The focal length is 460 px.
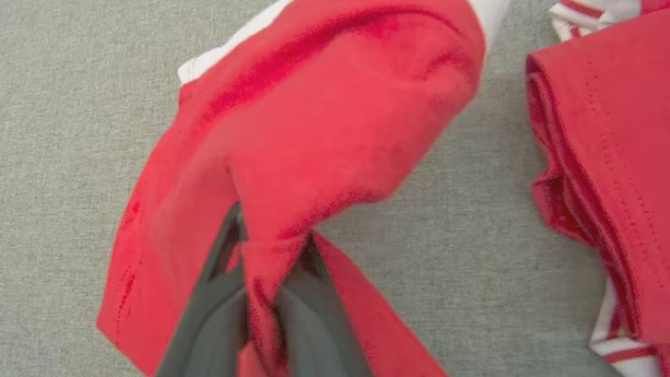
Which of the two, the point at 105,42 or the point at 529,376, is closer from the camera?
the point at 529,376

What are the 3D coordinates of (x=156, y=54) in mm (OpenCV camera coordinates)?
(-109, -82, 261)

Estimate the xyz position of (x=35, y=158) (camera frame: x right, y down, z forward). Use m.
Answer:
(-0.190, -0.019, 0.259)

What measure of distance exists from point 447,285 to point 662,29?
120mm

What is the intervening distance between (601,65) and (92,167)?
24.7 centimetres

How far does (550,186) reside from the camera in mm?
190

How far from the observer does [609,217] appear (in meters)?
0.16

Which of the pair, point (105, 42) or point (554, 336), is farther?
point (105, 42)

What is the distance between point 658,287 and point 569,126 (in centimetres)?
5.6

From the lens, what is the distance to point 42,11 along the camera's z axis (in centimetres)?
29.9

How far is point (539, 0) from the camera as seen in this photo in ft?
0.75

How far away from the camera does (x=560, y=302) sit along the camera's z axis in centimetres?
19.6

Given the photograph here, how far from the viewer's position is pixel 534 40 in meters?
0.22

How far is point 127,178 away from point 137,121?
0.04 metres

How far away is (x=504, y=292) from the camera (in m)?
0.20

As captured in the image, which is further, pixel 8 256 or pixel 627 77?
pixel 8 256

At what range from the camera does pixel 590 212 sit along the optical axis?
0.17 meters
